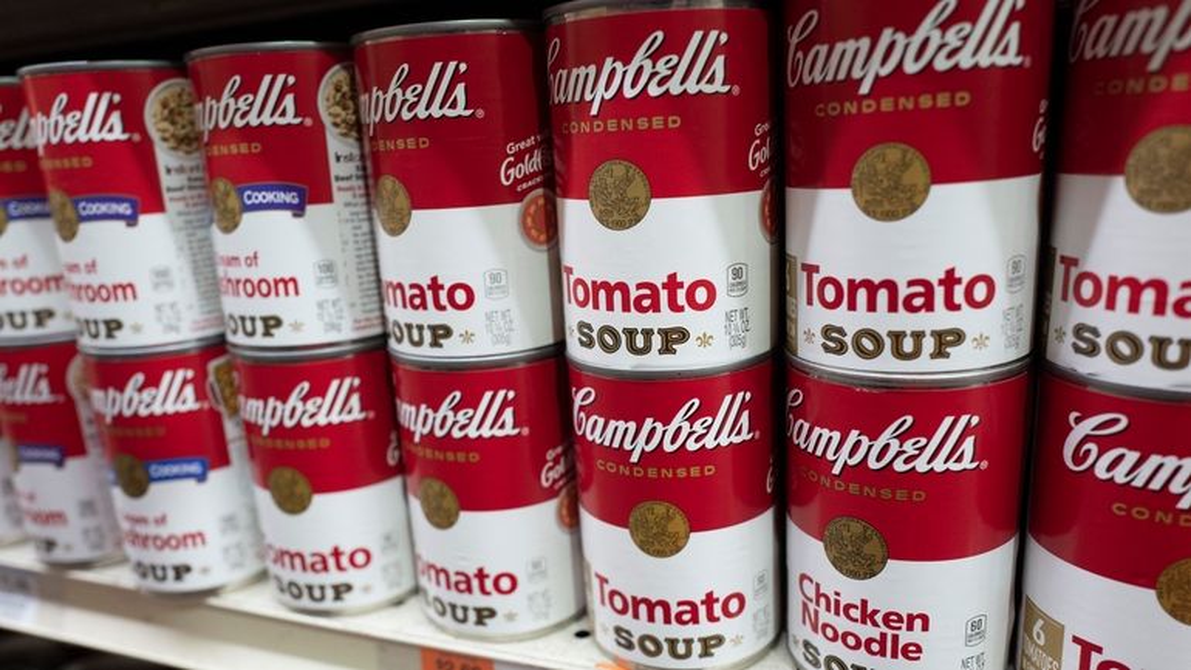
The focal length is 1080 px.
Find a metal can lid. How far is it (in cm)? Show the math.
Position in the image: (263, 48)
Edge pixels: (183, 56), (345, 44)
Apparent size = √((345 - 183)² + (56 - 44)²) = 162 px
Physical size ≈ 5.6 cm
Depth = focal length × physical size / apparent size = 1080 × 5.6 / 162 = 37.3 cm
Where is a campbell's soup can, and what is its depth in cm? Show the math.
Position in the image: (461, 188)
Edge pixels: (443, 23), (480, 358)
Apparent size = √((480 - 443)² + (358 - 23)²) = 337 px
Physical size ≈ 11.1 cm
Depth = focal length × physical size / apparent size = 1080 × 11.1 / 337 = 35.6 cm
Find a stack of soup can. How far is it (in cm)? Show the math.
Position in the image: (475, 317)
Edge pixels: (443, 25), (508, 638)
Apparent size = √((508 - 443)² + (638 - 25)²) = 616 px
Physical size ≈ 21.0 cm
Depth = focal length × physical size / apparent size = 1080 × 21.0 / 616 = 36.8 cm
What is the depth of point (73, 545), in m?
0.48
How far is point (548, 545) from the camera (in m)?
0.39
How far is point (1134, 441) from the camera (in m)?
0.30
